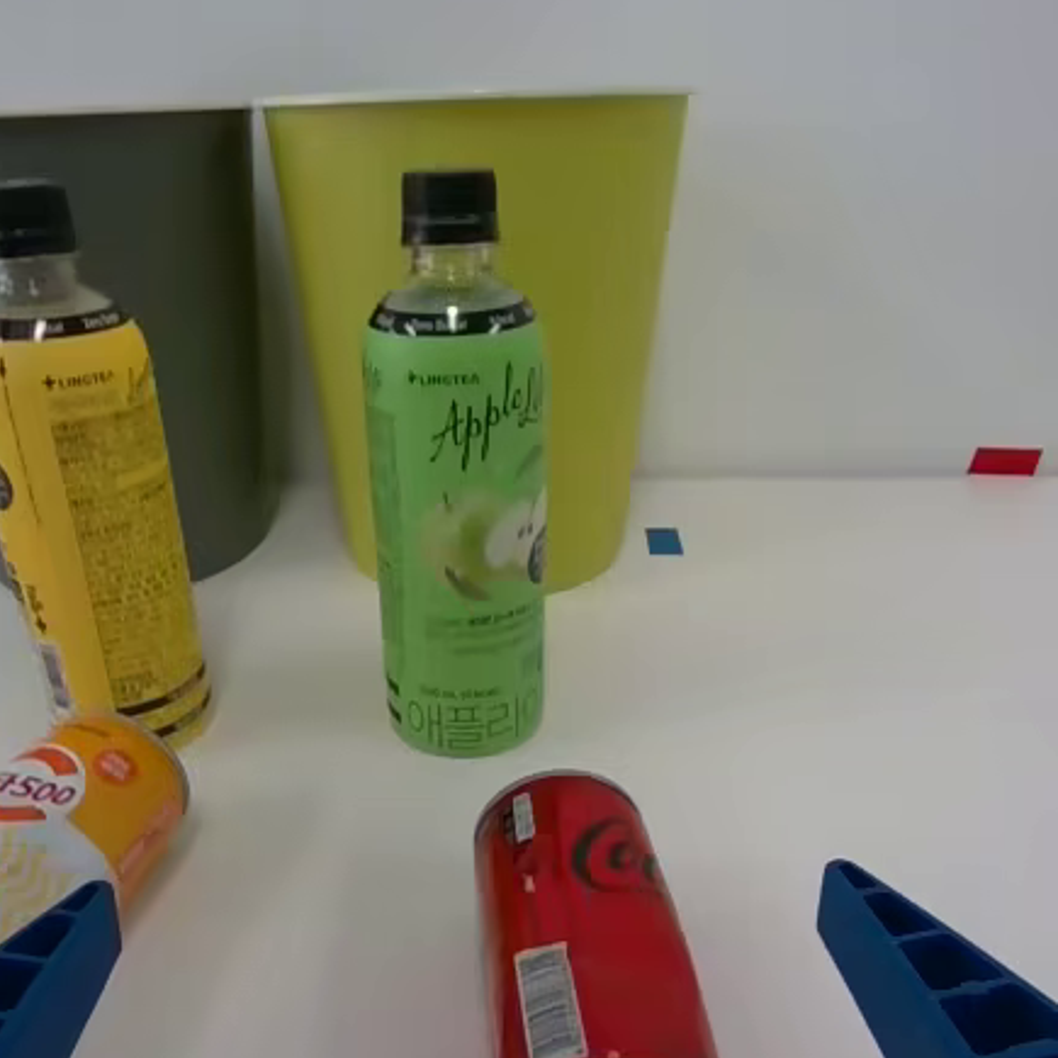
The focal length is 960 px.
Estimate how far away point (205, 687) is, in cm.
38.9
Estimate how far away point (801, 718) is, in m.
0.390
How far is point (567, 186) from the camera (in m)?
0.384
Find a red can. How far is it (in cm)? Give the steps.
Pixel: (597, 1000)
Edge pixels: (489, 1008), (701, 993)
Span in pixels = √((701 − 489)² + (1008 − 993)²) = 213 px
Real span ≈ 4.7 cm
Distance = focal length × real span / span in pixels = 960 × 4.7 / 213 = 21.2 cm
